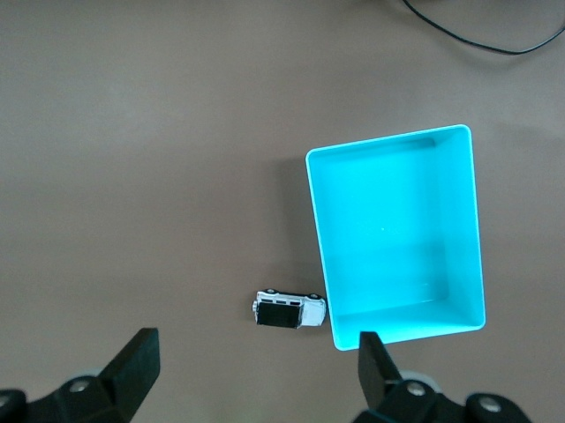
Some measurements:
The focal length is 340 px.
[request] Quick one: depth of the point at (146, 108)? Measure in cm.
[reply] 58.3
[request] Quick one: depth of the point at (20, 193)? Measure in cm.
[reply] 60.6
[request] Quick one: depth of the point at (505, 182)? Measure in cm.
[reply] 59.9
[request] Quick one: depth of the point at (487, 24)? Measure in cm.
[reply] 55.9
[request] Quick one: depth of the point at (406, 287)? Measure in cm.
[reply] 63.0
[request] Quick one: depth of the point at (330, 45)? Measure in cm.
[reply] 56.6
